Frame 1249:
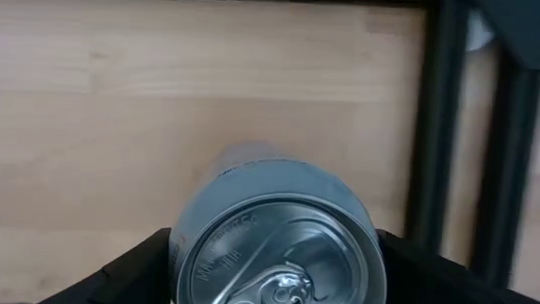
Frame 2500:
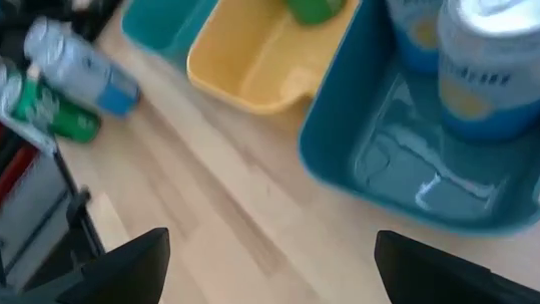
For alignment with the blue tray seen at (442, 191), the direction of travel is right.
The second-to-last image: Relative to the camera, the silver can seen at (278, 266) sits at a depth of 8.4 cm.
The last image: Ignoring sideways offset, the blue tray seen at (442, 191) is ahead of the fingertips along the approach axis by 13.3 cm.
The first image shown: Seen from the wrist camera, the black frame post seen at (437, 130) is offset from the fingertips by 12.1 cm to the right.
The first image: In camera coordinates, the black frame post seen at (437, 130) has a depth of 21.7 cm.
